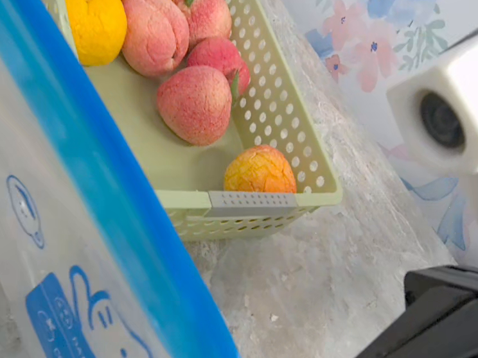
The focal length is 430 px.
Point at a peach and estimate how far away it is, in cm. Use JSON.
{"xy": [193, 97], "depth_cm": 35.4}
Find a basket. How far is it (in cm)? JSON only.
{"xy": [209, 215], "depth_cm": 27.8}
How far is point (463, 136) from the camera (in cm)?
11.1
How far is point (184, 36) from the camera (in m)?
0.383
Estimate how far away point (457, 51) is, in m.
0.106
